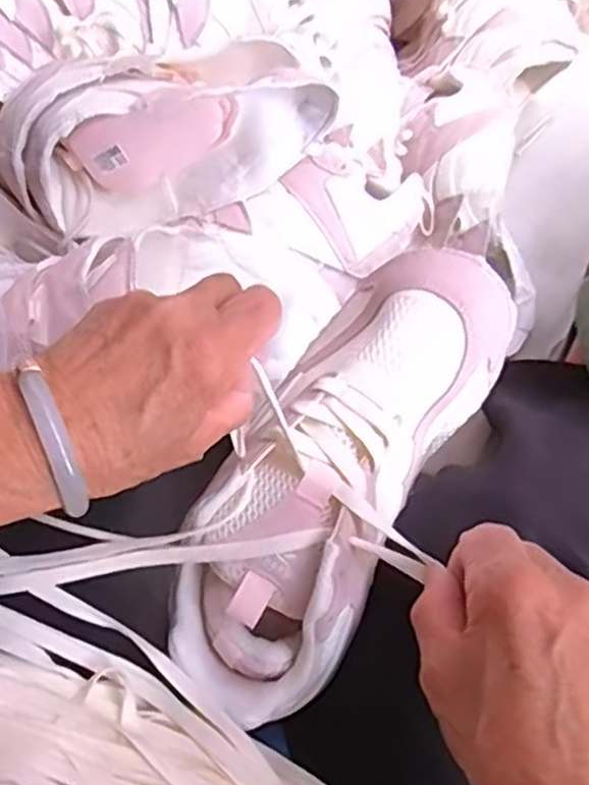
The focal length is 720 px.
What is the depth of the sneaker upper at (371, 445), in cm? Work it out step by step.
Edges: (459, 249), (212, 697)
Physical span ~ 25.1 cm
Apparent span = sqrt((459 - 212)**2 + (697 - 249)**2) = 512 px
Distance = focal length * physical span / apparent span = 720 * 25.1 / 512 = 35.3 cm
